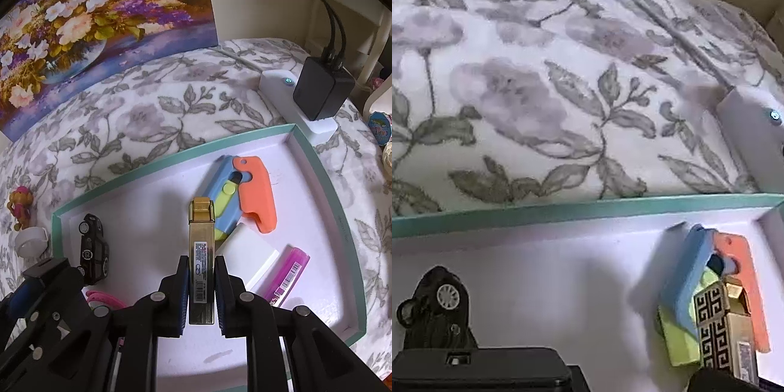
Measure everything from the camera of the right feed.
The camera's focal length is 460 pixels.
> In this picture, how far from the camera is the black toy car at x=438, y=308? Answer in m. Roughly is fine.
0.16 m
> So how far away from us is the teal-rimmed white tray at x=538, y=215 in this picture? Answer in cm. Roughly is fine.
21 cm
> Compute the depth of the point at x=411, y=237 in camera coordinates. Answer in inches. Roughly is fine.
7 in
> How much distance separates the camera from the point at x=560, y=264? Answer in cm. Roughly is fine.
23 cm
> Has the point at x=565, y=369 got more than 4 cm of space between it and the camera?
yes
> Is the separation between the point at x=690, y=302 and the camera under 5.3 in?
no
